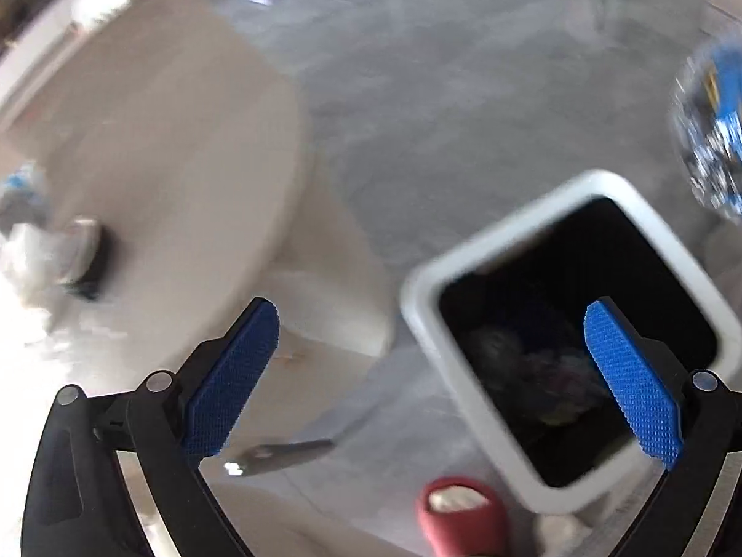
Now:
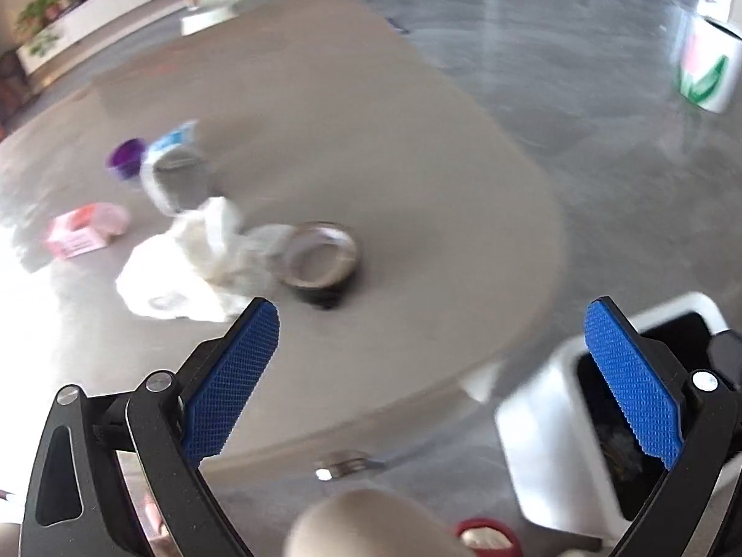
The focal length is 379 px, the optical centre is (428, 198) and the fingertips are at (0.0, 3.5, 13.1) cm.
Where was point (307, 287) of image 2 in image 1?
[65, 283]
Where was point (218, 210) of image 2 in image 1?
[22, 236]
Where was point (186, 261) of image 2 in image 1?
[7, 291]
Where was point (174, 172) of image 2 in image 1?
[3, 214]
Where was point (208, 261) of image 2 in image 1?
[19, 285]
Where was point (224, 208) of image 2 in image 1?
[27, 232]
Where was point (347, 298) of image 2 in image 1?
[104, 284]
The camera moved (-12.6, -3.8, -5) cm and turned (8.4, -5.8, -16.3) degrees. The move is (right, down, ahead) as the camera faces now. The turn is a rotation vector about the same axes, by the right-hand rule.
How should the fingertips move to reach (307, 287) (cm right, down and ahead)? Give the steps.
Same point in image 1: (65, 283)
Lens distortion: too large to triangulate
Depth ≈ 19.6 cm
Right of the camera ≈ -6.7 cm
Down from the camera ≈ 4.8 cm
From the fingertips = (right, down, depth) − fingertips = (-6.7, 4.8, 19.6) − (0.0, 3.5, 13.1) = (-6.7, 1.3, 6.5) cm
Between the fingers? no
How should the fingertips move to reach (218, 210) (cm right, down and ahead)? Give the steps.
Same point in image 1: (22, 236)
Lens distortion: too large to triangulate
Depth ≈ 21.4 cm
Right of the camera ≈ -13.4 cm
Down from the camera ≈ 0.8 cm
From the fingertips = (right, down, depth) − fingertips = (-13.4, 0.8, 21.4) − (0.0, 3.5, 13.1) = (-13.4, -2.7, 8.3) cm
Between the fingers? no
